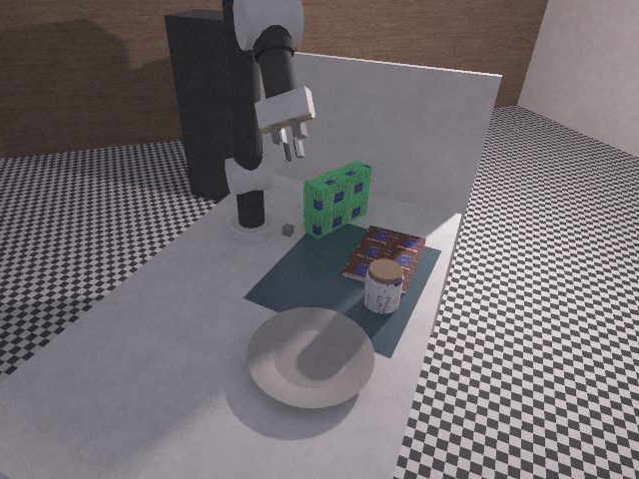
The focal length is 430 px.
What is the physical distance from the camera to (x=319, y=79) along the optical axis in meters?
1.399

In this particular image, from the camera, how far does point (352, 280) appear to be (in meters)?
1.097

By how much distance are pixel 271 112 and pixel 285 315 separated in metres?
0.440

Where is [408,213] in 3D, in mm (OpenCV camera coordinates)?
(284, -85, 1384)

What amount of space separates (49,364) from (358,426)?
2.044 feet

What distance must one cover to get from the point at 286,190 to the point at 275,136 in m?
0.699

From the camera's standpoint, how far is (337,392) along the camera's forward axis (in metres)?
0.808

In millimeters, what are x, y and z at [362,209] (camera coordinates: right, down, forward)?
(134, -95, 1342)

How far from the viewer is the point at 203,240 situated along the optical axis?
121.8cm

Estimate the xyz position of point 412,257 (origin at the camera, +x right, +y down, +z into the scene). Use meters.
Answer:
(0.250, 0.049, 1.163)

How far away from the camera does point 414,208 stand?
1.411 m

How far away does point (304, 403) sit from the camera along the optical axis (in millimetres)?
780

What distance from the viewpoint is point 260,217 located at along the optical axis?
120.9 centimetres

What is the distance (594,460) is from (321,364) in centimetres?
109.4

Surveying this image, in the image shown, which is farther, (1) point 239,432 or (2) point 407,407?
(2) point 407,407

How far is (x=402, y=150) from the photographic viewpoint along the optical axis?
142.0 cm

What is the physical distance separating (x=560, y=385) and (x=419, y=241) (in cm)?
89.1

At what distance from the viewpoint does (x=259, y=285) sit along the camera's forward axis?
1067mm

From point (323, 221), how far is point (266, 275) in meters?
0.244
